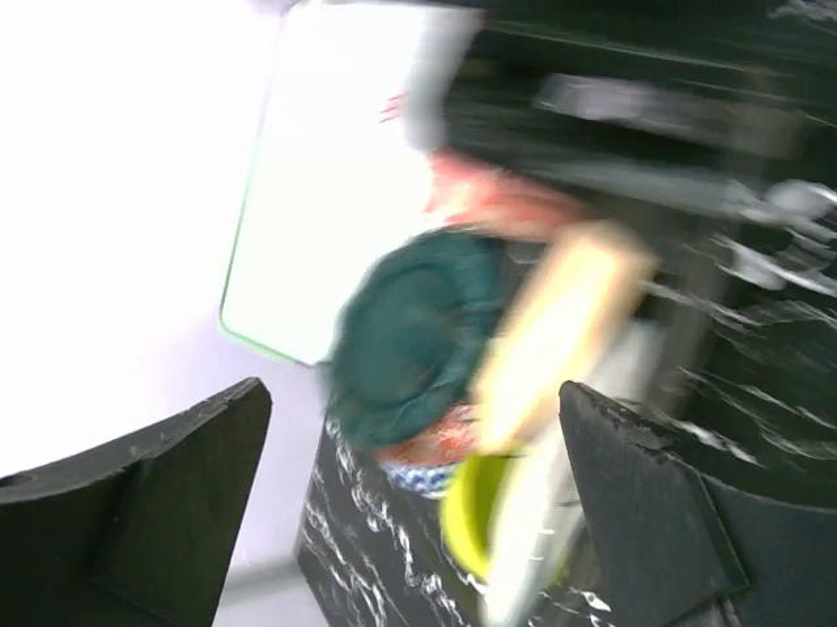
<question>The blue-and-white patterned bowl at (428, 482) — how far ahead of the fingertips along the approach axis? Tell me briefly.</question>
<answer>9 centimetres.</answer>
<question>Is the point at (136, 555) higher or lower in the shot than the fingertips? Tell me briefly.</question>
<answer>The point at (136, 555) is lower in the shot.</answer>
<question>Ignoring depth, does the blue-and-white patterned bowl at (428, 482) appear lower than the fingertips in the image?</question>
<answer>Yes.</answer>
